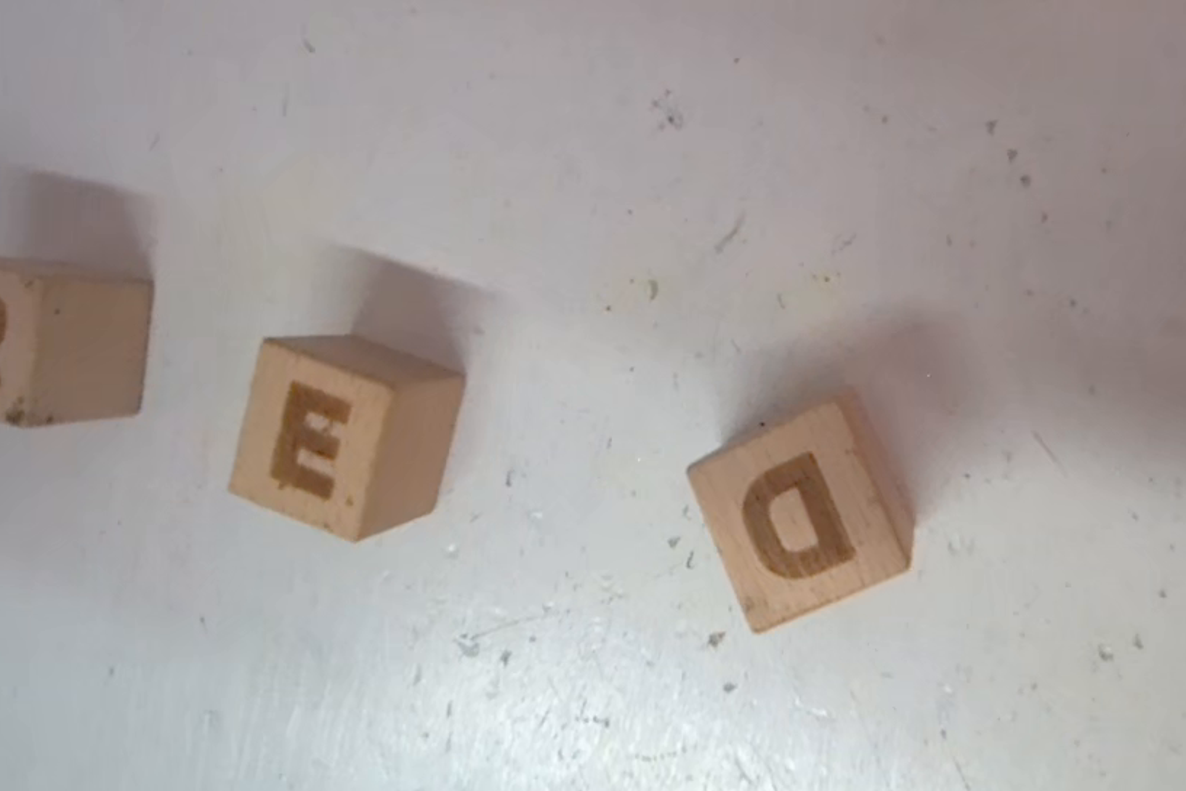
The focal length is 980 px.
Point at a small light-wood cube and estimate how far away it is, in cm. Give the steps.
Pixel: (798, 496)
Edge pixels: (717, 549), (890, 474)
Span in pixels = sqrt((890 - 717)**2 + (549 - 474)**2) = 189 px
Real span ~ 3.3 cm
Depth = focal length * real span / span in pixels = 980 * 3.3 / 189 = 17.1 cm
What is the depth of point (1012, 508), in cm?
19.0
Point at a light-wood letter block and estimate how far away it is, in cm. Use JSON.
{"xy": [34, 332], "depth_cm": 20.4}
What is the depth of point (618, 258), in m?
0.205
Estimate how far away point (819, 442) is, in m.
0.167
